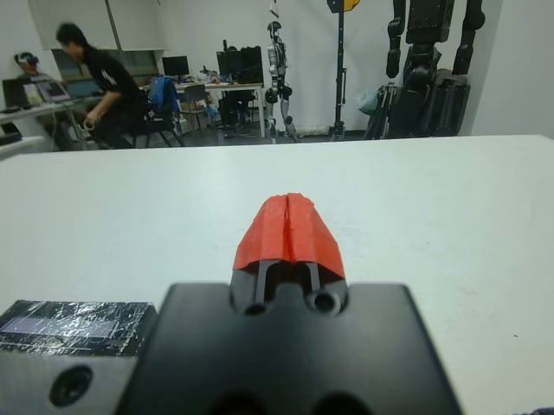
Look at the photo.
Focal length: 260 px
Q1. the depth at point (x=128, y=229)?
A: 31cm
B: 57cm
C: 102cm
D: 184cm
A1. A: 31cm

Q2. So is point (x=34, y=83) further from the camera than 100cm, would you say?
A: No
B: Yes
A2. B: Yes

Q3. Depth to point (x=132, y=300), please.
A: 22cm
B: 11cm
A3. A: 22cm

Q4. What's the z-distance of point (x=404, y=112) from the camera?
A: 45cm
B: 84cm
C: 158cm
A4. C: 158cm

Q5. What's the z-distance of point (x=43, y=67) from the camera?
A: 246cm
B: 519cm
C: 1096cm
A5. A: 246cm

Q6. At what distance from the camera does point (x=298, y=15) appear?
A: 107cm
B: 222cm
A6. B: 222cm

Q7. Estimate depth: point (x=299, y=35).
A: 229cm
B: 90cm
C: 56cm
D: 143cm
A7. A: 229cm

